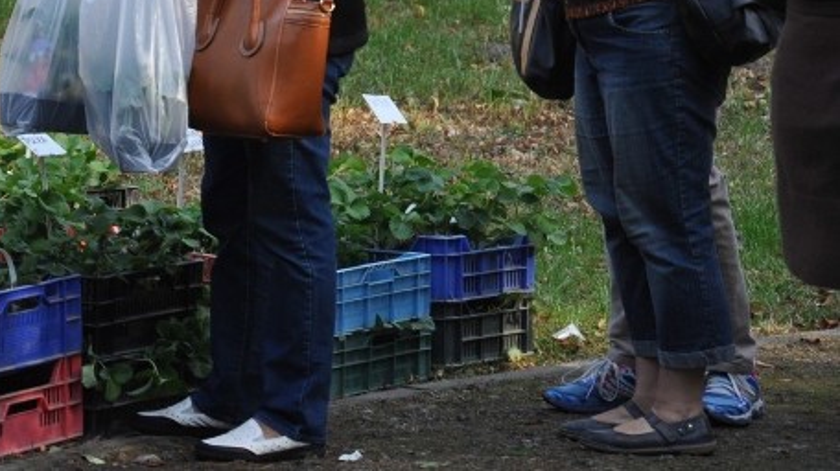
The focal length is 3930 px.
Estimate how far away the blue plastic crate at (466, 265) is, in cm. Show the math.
Opposite edges: (411, 249), (535, 249)
True size ≈ 33.1 cm
Size in pixels = 535 - 411 = 124 px
Distance = focal length × true size / size in pixels = 3930 × 33.1 / 124 = 1049.1 cm
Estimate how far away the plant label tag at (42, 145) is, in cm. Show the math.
Opposite edges: (18, 135), (65, 153)
True size ≈ 12.0 cm
Size in pixels = √((65 - 18)² + (153 - 135)²) = 50 px
Distance = focal length × true size / size in pixels = 3930 × 12.0 / 50 = 943.2 cm
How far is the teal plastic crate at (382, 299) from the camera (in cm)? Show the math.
Opposite edges: (335, 294), (431, 294)
True size ≈ 24.5 cm
Size in pixels = 431 - 335 = 96 px
Distance = focal length × true size / size in pixels = 3930 × 24.5 / 96 = 1003.0 cm
